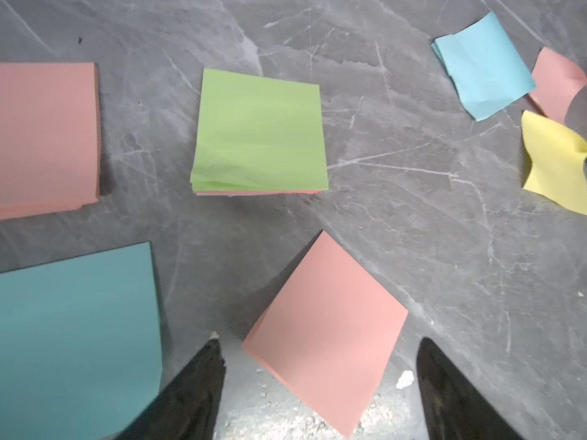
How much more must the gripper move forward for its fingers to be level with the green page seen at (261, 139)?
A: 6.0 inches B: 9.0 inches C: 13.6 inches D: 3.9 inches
D
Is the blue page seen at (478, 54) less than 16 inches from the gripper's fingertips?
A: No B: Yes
B
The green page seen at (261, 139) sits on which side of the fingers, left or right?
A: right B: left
B
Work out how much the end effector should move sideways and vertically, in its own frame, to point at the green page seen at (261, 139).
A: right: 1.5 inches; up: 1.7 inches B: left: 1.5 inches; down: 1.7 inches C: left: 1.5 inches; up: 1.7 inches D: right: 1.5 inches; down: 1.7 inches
C
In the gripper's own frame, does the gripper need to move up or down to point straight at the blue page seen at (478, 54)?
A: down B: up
B
